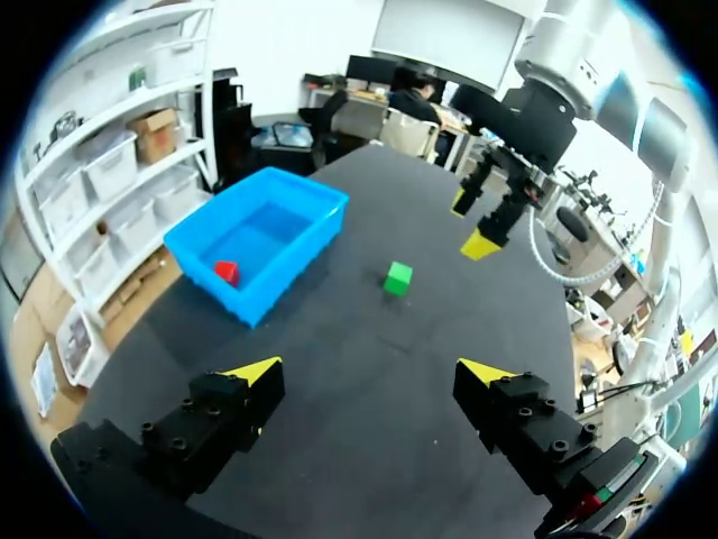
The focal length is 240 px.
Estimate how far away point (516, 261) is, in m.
0.47
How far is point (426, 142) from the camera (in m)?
1.63
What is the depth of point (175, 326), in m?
0.22
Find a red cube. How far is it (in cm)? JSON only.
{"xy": [227, 271], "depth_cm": 25.4}
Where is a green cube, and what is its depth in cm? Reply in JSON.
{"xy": [398, 277], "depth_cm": 31.6}
